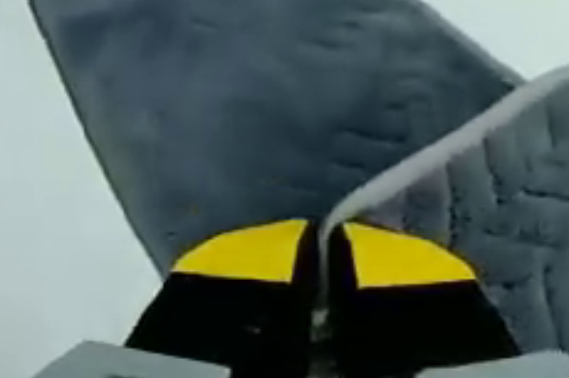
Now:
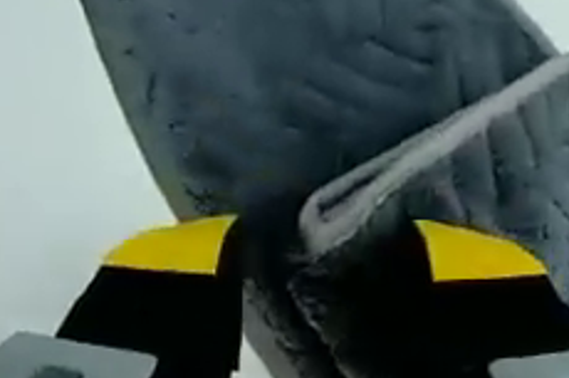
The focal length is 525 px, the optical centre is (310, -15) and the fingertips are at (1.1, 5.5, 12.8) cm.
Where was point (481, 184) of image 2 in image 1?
[436, 222]
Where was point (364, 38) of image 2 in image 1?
[336, 129]
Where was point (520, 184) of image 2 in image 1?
[478, 224]
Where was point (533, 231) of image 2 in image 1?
[497, 263]
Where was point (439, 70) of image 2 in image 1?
[410, 143]
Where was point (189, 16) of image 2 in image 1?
[176, 142]
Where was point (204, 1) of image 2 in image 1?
[187, 127]
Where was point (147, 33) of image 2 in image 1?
[143, 164]
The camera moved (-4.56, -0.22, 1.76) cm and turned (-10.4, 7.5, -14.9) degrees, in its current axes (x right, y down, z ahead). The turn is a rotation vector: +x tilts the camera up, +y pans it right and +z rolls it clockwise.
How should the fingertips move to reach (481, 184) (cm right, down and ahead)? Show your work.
Same point in image 1: (436, 222)
Lens distortion: noticeable, but triangulation still works here
With the camera's turn undone = (436, 222) rotated by (10.4, -7.5, 14.9) degrees = (312, 127)
Disparity in x = 312 - 481 = -169 px
Pixels from centre = 312 - 310 = 2 px
Depth = (focal length × move right - pixels from centre × move ahead) / disparity = (525 × (-4.56) - 2 × 1.76) / (-169) = (-2394 - 3.52) / (-169) = -2397.52 / (-169) = 14.2 cm
Right of the camera ≈ 5.0 cm
Down from the camera ≈ 5.9 cm
From the fingertips = (right, down, depth) - fingertips = (5.0, 5.9, 14.2) - (1.1, 5.5, 12.8) = (3.9, 0.4, 1.4) cm
Between the fingers? maybe
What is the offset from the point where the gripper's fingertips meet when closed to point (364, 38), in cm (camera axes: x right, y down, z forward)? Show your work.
Same point in image 1: (336, 129)
Lens distortion: small
With the camera's turn undone = (336, 129) rotated by (10.4, -7.5, 14.9) degrees = (243, 25)
Disparity in x = 243 - 364 = -121 px
Pixels from centre = 243 - 310 = -67 px
Depth = (focal length × move right - pixels from centre × move ahead) / disparity = (525 × (-4.56) - (-67) × 1.76) / (-121) = (-2394 - (-117.92)) / (-121) = -2276.08 / (-121) = 18.8 cm
Right of the camera = (x - centre x) × depth / focal length = (364 - 310) × 18.8 / 525 = 1.9 cm
Down from the camera = (y - centre y) × depth / focal length = (38 - (-15)) × 18.8 / 525 = 1.9 cm
From the fingertips = (right, down, depth) - fingertips = (1.9, 1.9, 18.8) - (1.1, 5.5, 12.8) = (0.8, -3.6, 6.0) cm
Between the fingers? no
